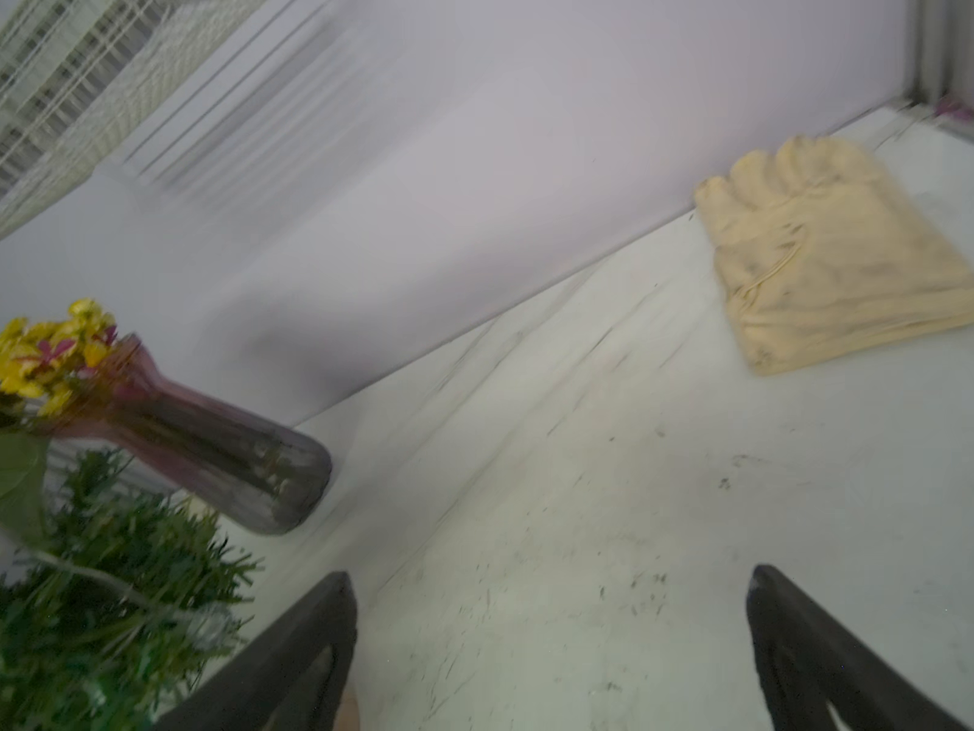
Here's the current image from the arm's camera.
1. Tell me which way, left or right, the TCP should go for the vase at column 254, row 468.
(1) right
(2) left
(2)
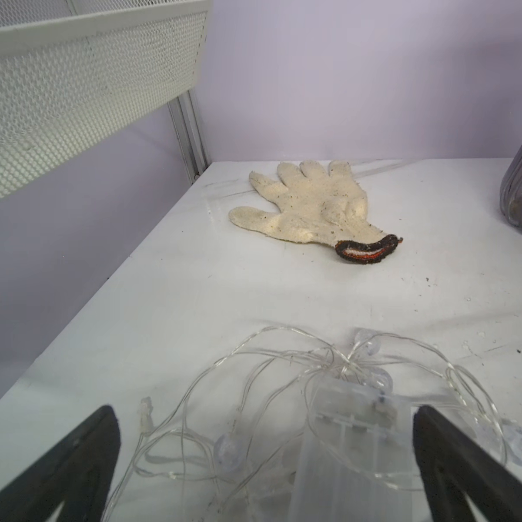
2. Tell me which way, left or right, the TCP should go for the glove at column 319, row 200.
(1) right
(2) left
(1)
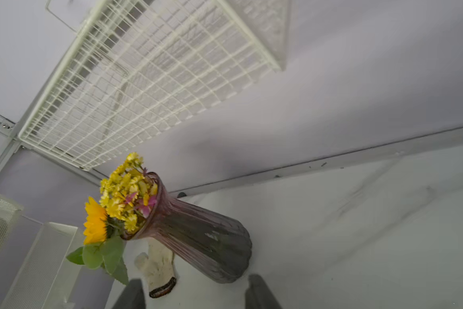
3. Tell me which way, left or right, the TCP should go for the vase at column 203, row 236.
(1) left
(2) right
(2)
